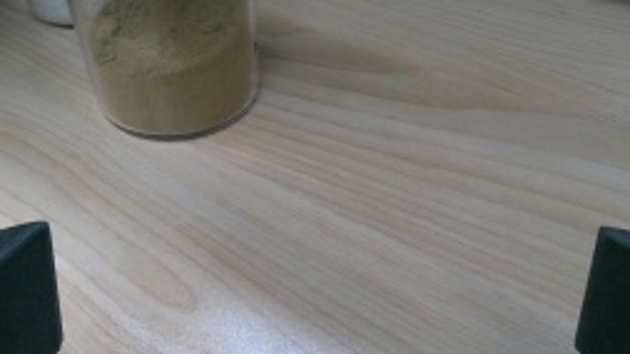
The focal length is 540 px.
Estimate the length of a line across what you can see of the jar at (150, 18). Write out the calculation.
Physical span: about 4.5 cm
Opposite edges: (75, 20), (252, 17)
Span in pixels = sqrt((252 - 75)^2 + (20 - 17)^2) = 177 px
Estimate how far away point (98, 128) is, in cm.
15.8
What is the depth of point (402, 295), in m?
0.12
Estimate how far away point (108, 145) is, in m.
0.15
